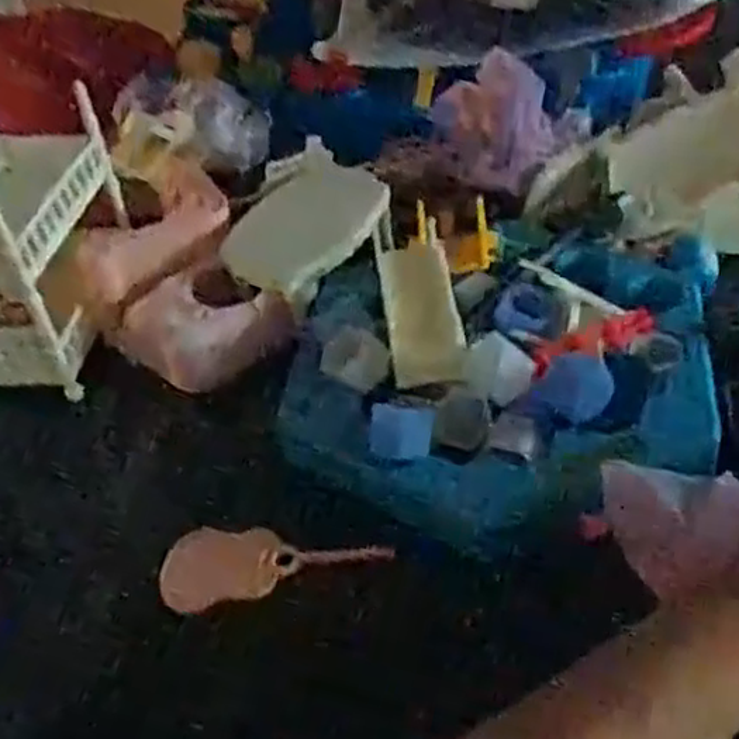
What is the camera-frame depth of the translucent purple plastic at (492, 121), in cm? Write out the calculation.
Edges: (455, 163), (544, 86)
True size parallel to the image plane ≈ 6.6 cm
Apparent size = √((544 − 455)² + (163 − 86)²) = 118 px
Focal length ≈ 970 px
Distance = focal length × true size ÷ apparent size = 970 × 6.6 ÷ 118 = 54.3 cm
